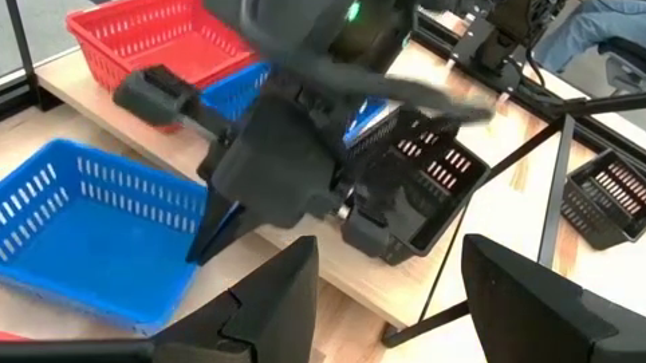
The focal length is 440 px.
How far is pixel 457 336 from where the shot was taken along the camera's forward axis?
41.1cm

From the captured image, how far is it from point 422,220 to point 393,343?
124mm

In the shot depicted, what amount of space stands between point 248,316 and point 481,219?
0.501m

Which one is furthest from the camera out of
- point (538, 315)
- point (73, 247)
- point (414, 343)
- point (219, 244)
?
point (414, 343)

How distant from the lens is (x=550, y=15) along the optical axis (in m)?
0.625

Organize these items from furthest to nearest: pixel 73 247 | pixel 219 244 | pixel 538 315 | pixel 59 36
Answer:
pixel 59 36, pixel 73 247, pixel 219 244, pixel 538 315

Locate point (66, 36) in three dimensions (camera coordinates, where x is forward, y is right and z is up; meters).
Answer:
(1.663, -0.952, 0.539)

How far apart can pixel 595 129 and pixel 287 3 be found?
738 mm

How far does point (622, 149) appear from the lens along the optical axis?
71.7 cm

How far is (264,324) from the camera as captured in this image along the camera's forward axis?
0.063m

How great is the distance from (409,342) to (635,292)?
13.63 inches

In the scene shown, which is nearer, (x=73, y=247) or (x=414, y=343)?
(x=73, y=247)

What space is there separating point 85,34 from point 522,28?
583 millimetres

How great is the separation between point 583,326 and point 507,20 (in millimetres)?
698

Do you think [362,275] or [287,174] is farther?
[362,275]

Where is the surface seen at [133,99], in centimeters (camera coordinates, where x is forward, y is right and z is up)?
(24.0, -10.2, 4.4)

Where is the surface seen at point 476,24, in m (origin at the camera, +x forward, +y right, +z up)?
(0.761, 0.277, 0.282)

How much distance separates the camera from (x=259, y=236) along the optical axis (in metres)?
0.413

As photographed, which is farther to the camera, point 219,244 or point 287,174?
point 219,244

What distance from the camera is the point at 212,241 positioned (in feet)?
0.951

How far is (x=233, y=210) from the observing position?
28.4 cm

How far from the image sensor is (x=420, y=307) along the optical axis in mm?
366

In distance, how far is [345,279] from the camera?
1.194 feet
